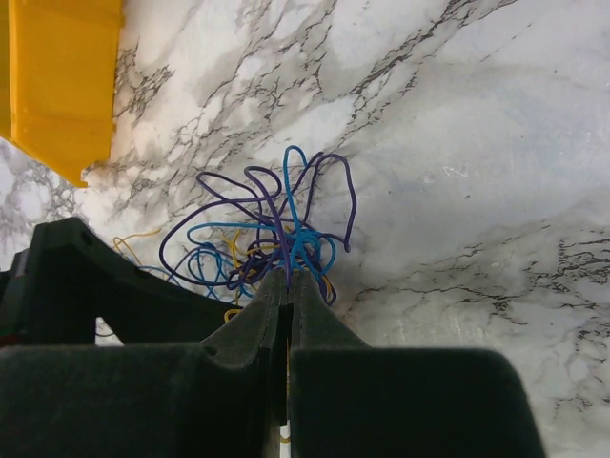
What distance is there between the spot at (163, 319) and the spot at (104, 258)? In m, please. 0.044 m
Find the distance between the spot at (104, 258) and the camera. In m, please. 0.169 m
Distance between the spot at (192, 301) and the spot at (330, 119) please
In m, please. 0.121 m
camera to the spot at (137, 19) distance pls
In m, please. 0.303 m
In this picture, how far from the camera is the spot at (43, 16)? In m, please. 0.271 m
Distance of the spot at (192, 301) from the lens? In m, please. 0.195 m
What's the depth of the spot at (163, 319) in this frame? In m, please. 0.192 m
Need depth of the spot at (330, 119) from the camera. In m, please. 0.203 m
